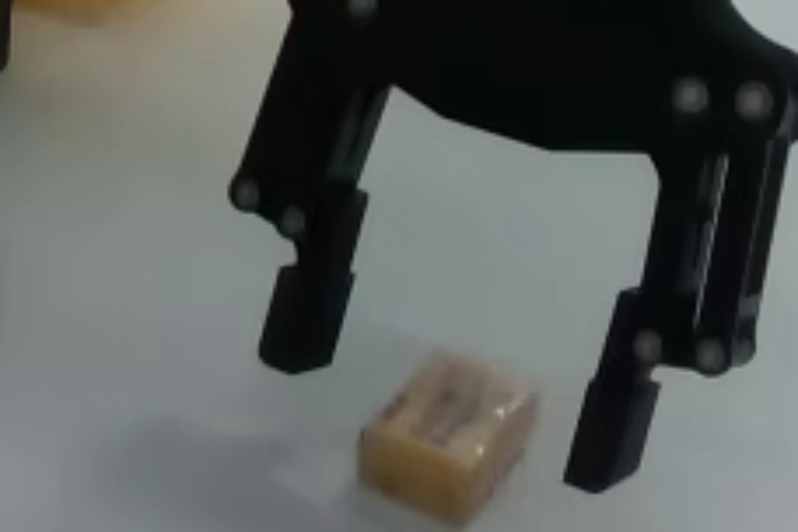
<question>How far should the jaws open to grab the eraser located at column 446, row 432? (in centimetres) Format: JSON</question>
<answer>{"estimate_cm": 2.6}</answer>
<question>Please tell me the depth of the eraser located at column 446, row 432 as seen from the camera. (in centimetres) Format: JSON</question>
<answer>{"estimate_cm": 38.1}</answer>
